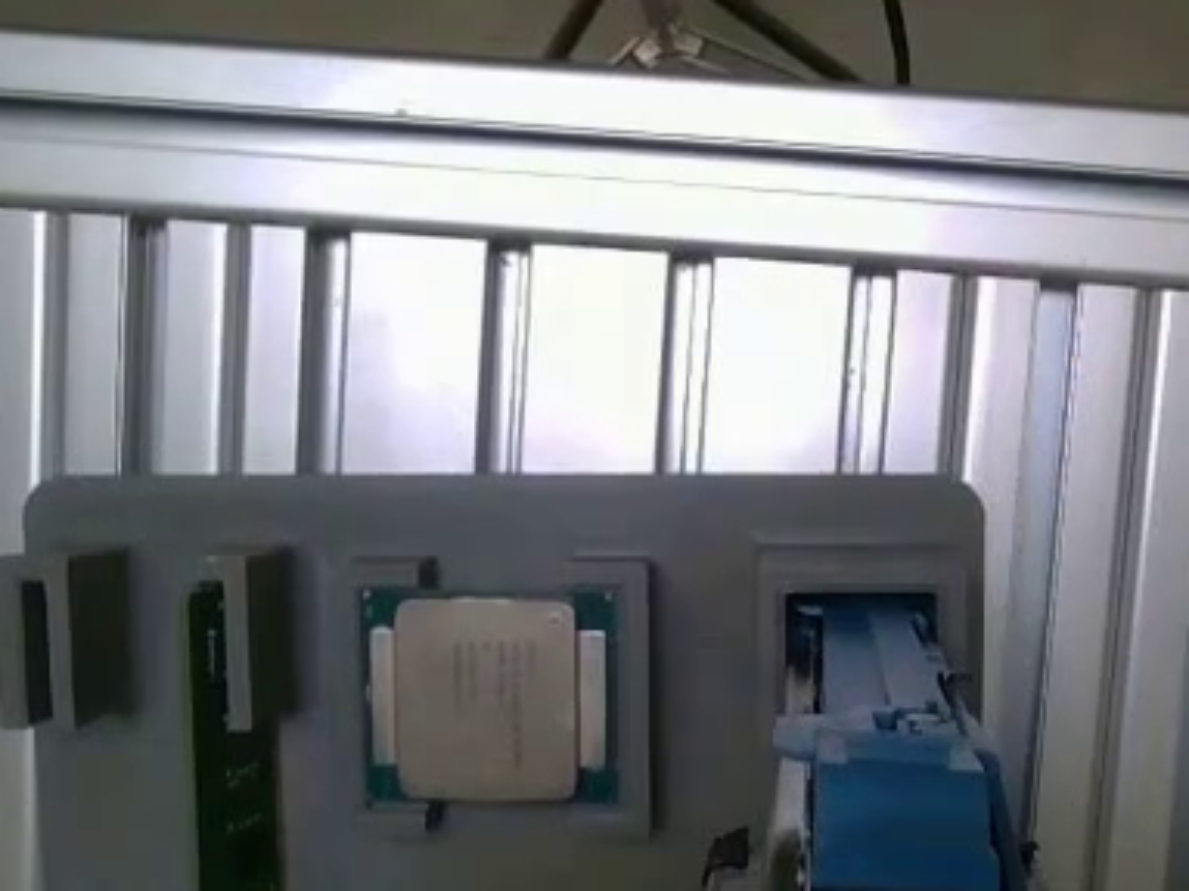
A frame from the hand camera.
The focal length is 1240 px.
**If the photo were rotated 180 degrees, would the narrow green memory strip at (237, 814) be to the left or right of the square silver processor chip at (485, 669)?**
Right

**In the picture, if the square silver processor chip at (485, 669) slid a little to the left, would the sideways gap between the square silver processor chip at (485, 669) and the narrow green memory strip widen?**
No

